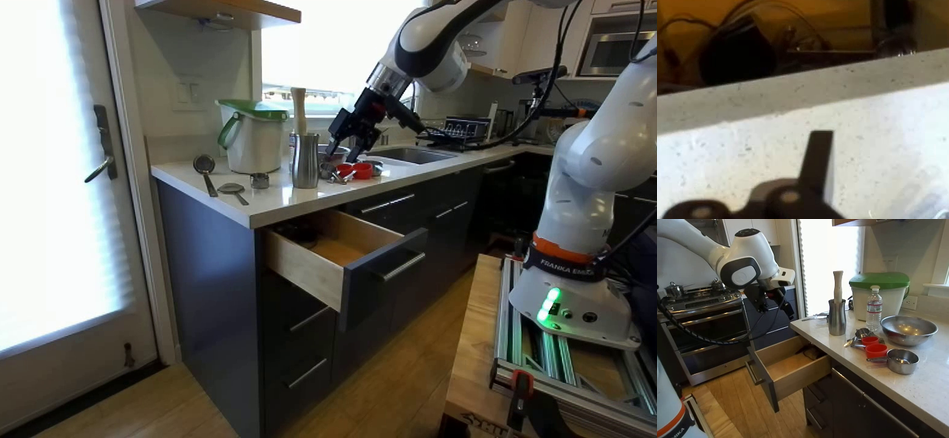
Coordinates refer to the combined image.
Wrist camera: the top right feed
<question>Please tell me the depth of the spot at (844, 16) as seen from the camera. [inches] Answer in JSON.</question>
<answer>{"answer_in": 17.9}</answer>
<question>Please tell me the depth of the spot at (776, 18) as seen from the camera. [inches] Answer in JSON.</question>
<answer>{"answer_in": 17.4}</answer>
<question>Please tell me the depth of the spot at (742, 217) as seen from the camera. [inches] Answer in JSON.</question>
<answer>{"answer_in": 4.7}</answer>
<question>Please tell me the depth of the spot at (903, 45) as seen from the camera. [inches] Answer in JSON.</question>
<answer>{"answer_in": 18.5}</answer>
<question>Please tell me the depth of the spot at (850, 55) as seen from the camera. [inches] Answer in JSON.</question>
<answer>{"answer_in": 18.8}</answer>
